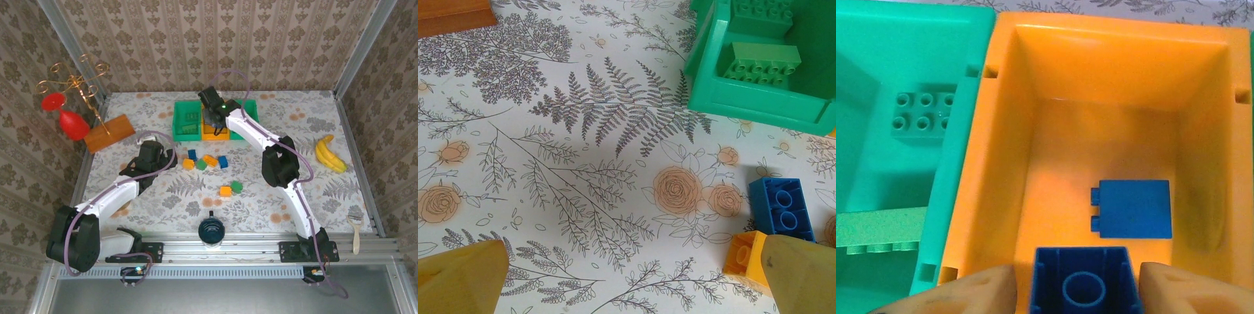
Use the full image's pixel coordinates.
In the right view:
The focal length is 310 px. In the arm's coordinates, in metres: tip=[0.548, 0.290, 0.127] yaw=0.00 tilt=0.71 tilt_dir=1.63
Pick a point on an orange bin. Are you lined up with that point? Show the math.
Orange bin: pixel (1017, 131)
Spot straight below the gripper: (1077, 278)
Gap right in the picture: about -0.034 m
Gap up in the picture: about 0.072 m
Picture right, in the arm's axes = (cos(yaw), sin(yaw)) = (cos(0.00), sin(0.00)) = (1.000, 0.000)
Picture up, in the arm's axes = (-sin(yaw), cos(yaw)) = (0.000, 1.000)
Move = gap right * picture right + gap up * picture up = -0.034 * (1.000, 0.000) + 0.072 * (0.000, 1.000) = (-0.034, 0.072) m
Goal = tip + move = (0.548, 0.290) + (-0.034, 0.072) = (0.514, 0.362) m
Length of the move = sqrt((-0.034)^2 + 0.072^2) = 0.080 m
Lined up (within 0.02 m)? 0.080 >= 0.02, so no
